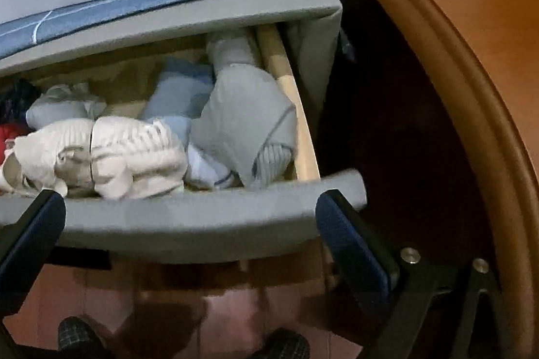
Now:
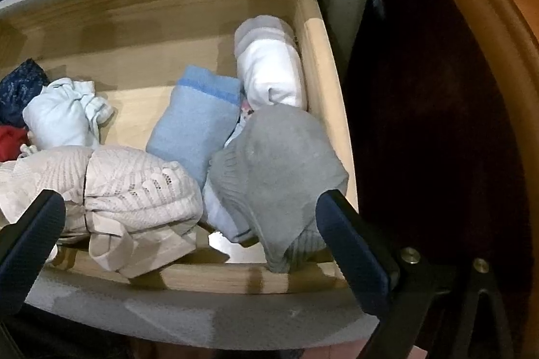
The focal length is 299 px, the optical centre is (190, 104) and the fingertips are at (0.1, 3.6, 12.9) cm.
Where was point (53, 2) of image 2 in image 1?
[36, 67]
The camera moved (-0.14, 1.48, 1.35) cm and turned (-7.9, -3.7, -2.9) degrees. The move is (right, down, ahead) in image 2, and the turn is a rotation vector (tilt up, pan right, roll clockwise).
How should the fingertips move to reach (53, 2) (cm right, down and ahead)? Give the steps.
Match in image 1: (36, 67)
Lens distortion: too large to triangulate
Depth by eye ≈ 19.9 cm
Right of the camera ≈ -10.4 cm
Down from the camera ≈ -7.7 cm
From the fingertips = (right, down, depth) - fingertips = (-10.4, -7.7, 19.9) - (0.1, 3.6, 12.9) = (-10.5, -11.3, 7.0) cm
Between the fingers? no
